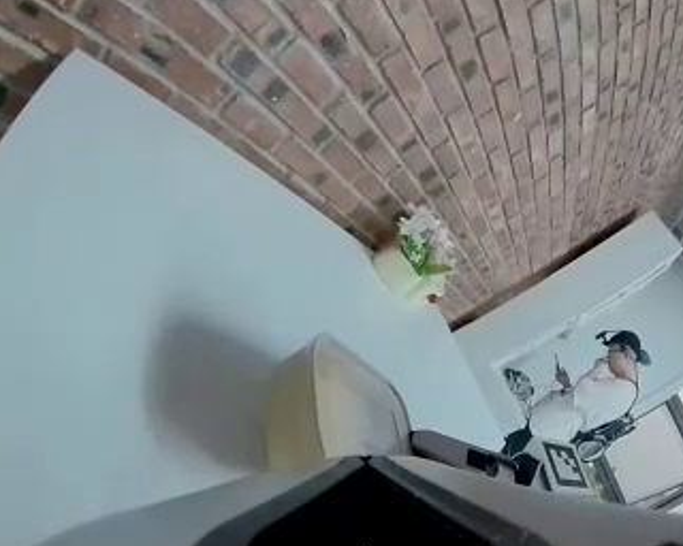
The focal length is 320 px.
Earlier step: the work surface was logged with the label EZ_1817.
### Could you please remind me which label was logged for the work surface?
The work surface was logged with the label EZ_1817.

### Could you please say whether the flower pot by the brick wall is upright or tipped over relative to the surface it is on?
It is upright

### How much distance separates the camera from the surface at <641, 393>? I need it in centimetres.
From the viewpoint of this photo, the surface at <641, 393> is 166.9 cm away.

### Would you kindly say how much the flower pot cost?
The photo can't tell that

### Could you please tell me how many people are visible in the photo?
One person

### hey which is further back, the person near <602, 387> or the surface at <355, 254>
When the person near <602, 387> and the surface at <355, 254> are compared by camera distance, the farther is the person near <602, 387>.

